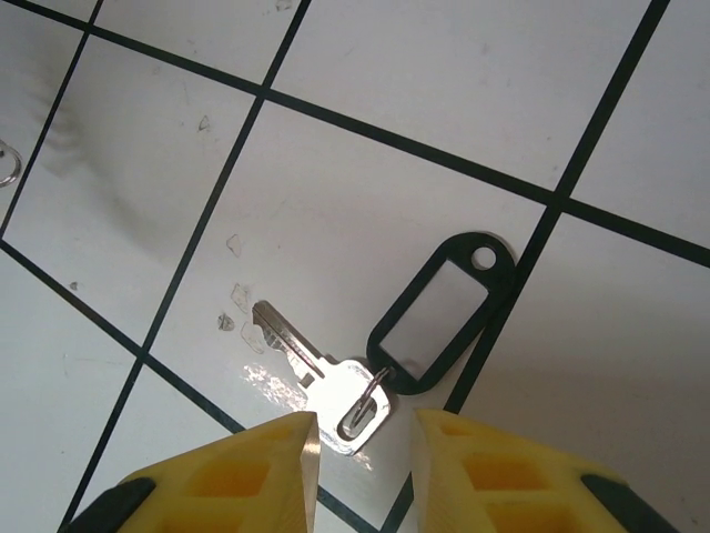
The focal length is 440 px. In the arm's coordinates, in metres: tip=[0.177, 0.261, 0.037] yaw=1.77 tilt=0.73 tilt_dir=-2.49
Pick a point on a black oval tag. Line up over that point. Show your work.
Black oval tag: at (439, 317)
Spot straight below the gripper: (400, 414)
Offset right in the image ≈ 0.012 m
Offset up in the image ≈ 0.026 m
Image right, in the arm's axes = (cos(yaw), sin(yaw)) = (cos(1.77), sin(1.77)) = (-0.198, 0.980)
Image up, in the arm's axes = (-sin(yaw), cos(yaw)) = (-0.980, -0.198)
Move = offset right × image right + offset up × image up = 0.012 × (-0.198, 0.980) + 0.026 × (-0.980, -0.198) = (-0.028, 0.007) m
Goal = tip + move = (0.177, 0.261) + (-0.028, 0.007) = (0.149, 0.268) m
Length of the move = √((-0.028)² + 0.007²) = 0.029 m
Lined up to begin with (within 0.02 m)? 0.029 ≥ 0.02, so no
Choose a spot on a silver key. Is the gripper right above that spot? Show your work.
Silver key: at (316, 372)
Spot straight below the gripper: (400, 414)
Offset right in the image ≈ -0.024 m
Offset up in the image ≈ 0.011 m
Image right, in the arm's axes = (cos(yaw), sin(yaw)) = (cos(1.77), sin(1.77)) = (-0.198, 0.980)
Image up, in the arm's axes = (-sin(yaw), cos(yaw)) = (-0.980, -0.198)
Move = offset right × image right + offset up × image up = -0.024 × (-0.198, 0.980) + 0.011 × (-0.980, -0.198) = (-0.006, -0.026) m
Goal = tip + move = (0.177, 0.261) + (-0.006, -0.026) = (0.171, 0.235) m
Length of the move = √((-0.006)² + (-0.026)²) = 0.027 m
Lined up (within 0.02 m)? 0.027 ≥ 0.02, so no
